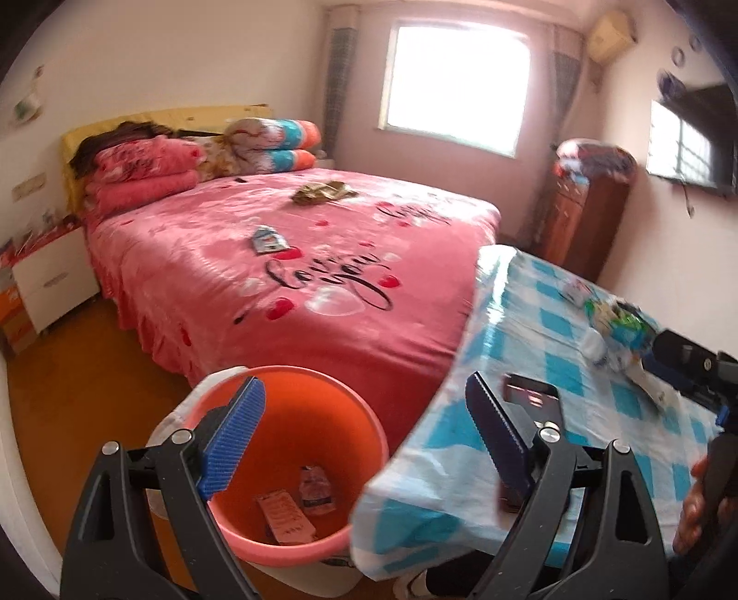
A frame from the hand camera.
- The surface at (x=131, y=233) vs the surface at (x=539, y=240): is the first one farther from the camera?
- No.
- Looking at this photo, what's the depth of the surface at (x=368, y=207)? Answer in a sentence.
- I'd estimate 3.6 feet.
- In this image, is the surface at (x=300, y=62) over 5 feet away from the camera?
- Yes.
- Guess how far the surface at (x=278, y=511) is from the lens. Tell me briefly.
- Depth: 0.9 feet.
- The surface at (x=535, y=200) is it farther from camera than the surface at (x=240, y=133)?
- Yes.
- Between the surface at (x=300, y=62) and the surface at (x=240, y=133), what's the distance? Tell me briefly.
- Somewhere around 4.9 feet.
- Measure the surface at (x=131, y=233) to the surface at (x=539, y=240), straight line. Tell me briefly.
- Roughly 9.5 feet.
